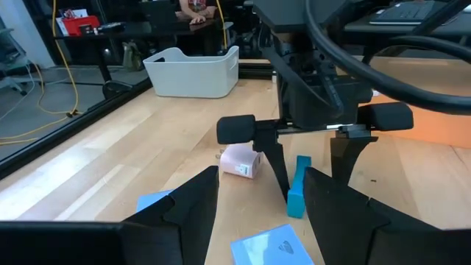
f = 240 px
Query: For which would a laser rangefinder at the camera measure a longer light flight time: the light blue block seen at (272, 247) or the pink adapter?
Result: The pink adapter
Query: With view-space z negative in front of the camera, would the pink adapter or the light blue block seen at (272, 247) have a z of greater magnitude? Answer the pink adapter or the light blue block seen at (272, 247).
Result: The pink adapter
